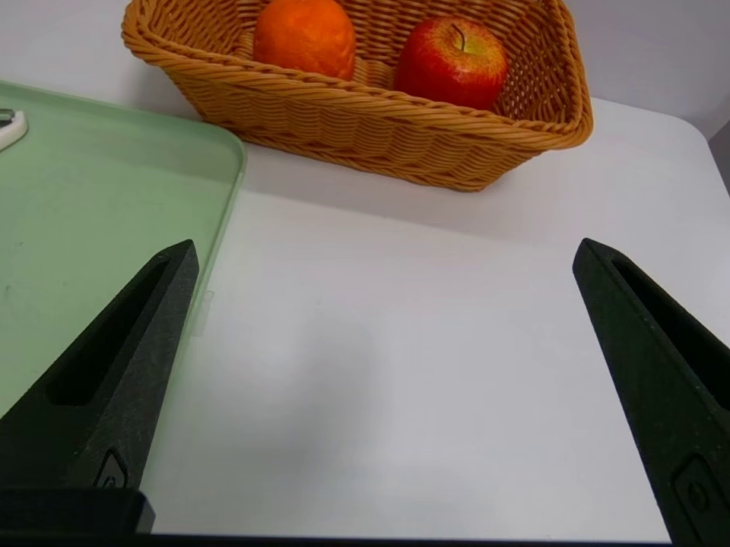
The distance from the camera to point (627, 174) comes out to 43.1cm.
Between point (726, 271) and point (646, 523), the lens is nearest to point (646, 523).
The camera sees point (480, 381) at a depth of 29.5cm.
